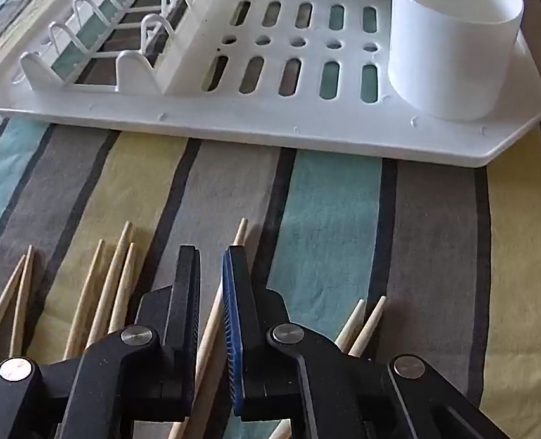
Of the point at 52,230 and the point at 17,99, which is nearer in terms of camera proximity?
the point at 52,230

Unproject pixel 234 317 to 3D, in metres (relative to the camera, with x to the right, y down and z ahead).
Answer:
(-0.008, 0.023, 0.090)

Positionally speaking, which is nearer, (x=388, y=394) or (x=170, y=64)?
(x=388, y=394)

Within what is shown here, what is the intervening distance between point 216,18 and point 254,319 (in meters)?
0.224

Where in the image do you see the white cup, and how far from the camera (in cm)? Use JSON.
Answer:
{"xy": [451, 40], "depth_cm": 14.0}

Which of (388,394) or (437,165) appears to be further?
(437,165)

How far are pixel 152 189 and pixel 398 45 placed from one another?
14.4 centimetres

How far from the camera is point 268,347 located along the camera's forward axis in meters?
0.081

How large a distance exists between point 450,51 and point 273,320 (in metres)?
0.133

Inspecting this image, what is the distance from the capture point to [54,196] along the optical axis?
0.196 metres

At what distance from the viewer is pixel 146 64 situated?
0.190 meters

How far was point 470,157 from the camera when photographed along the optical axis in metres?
0.163

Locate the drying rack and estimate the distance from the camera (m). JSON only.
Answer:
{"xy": [274, 129], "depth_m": 0.186}

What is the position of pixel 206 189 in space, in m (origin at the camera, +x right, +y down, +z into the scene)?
(-0.032, -0.015, 0.190)

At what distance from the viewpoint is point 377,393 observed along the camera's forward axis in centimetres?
7.3

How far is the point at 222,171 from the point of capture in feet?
0.633

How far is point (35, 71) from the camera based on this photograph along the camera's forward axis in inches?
8.15

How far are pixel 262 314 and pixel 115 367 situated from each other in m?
0.037

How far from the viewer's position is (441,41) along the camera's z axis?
0.143 meters
